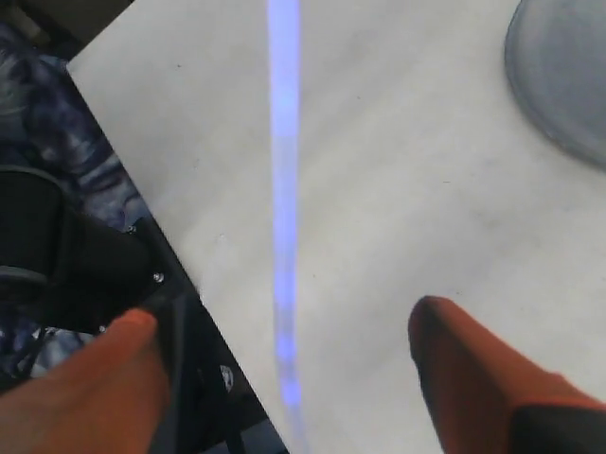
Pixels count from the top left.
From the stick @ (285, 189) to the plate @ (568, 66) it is 262 millimeters.
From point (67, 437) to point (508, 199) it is 352 millimeters.
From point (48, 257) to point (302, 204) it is 213 millimeters.
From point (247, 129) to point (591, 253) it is 343 millimeters.
